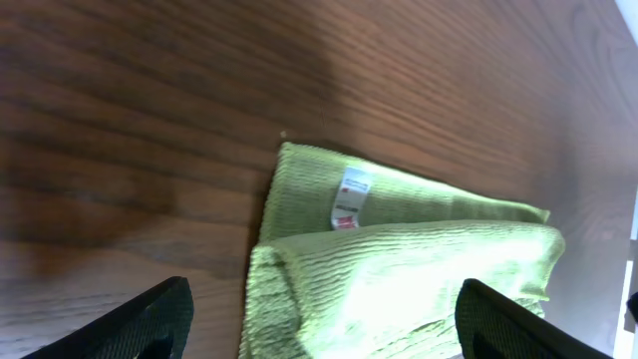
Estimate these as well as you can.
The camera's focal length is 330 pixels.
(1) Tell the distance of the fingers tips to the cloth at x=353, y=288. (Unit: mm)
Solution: ~51 millimetres
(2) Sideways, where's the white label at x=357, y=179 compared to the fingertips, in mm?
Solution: 20 millimetres to the right
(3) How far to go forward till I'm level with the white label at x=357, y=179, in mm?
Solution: ~86 millimetres
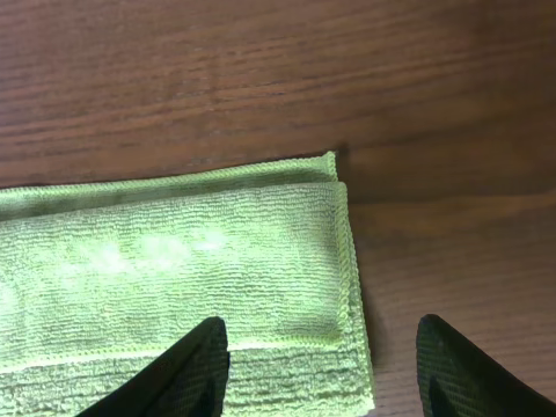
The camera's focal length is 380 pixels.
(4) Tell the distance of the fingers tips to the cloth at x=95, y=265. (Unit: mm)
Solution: ~120 millimetres
